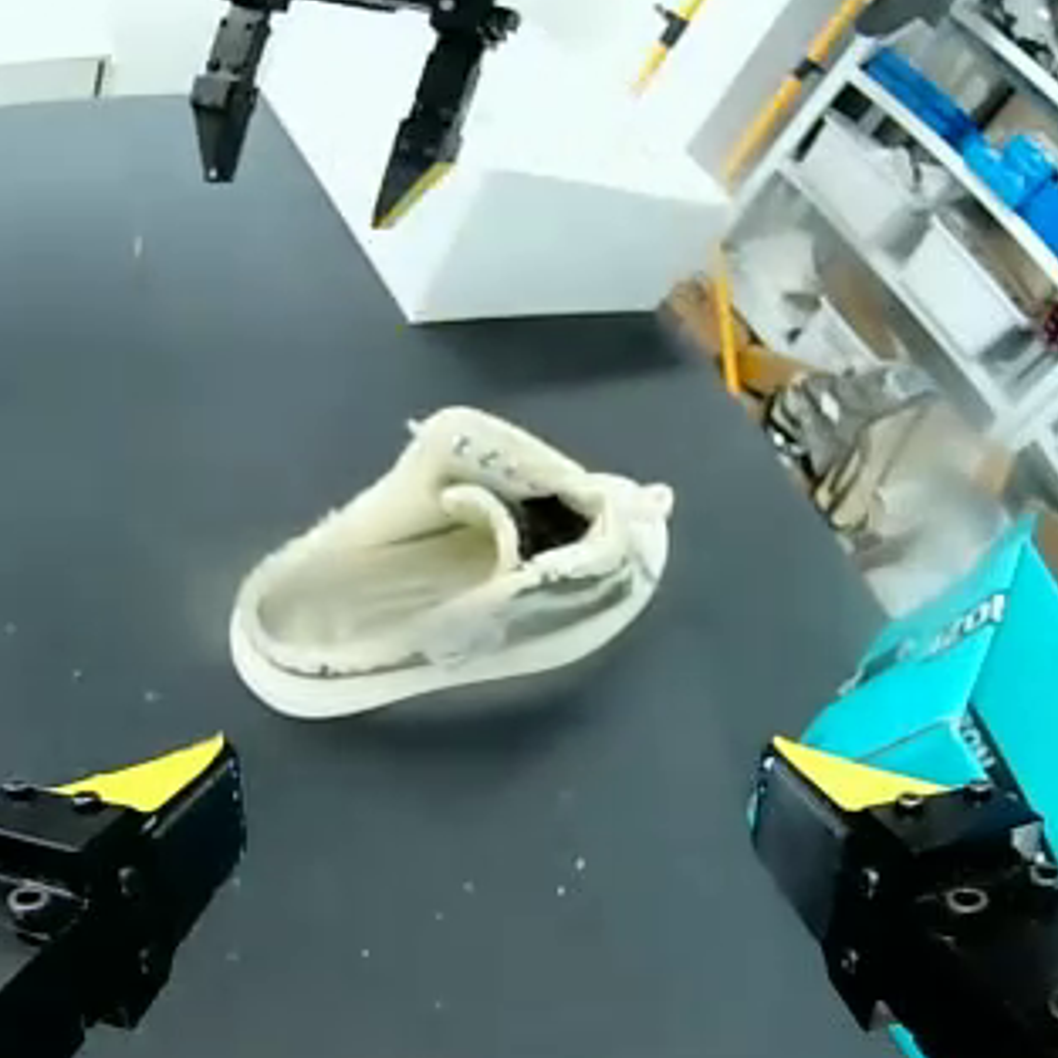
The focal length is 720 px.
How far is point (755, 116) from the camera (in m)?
2.05
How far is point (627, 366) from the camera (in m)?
0.61
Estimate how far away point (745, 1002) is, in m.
0.32
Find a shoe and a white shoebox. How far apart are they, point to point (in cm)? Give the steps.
Shoe: at (491, 562), depth ≈ 33.9 cm
White shoebox: at (559, 218), depth ≈ 48.9 cm
Difference across the image ≈ 24.0 cm
Depth difference = 48.9 - 33.9 = 15.0 cm
Straight-line distance = √(difference across the image² + depth difference²) = √(24.0² + 15.0²) = 28.3 cm
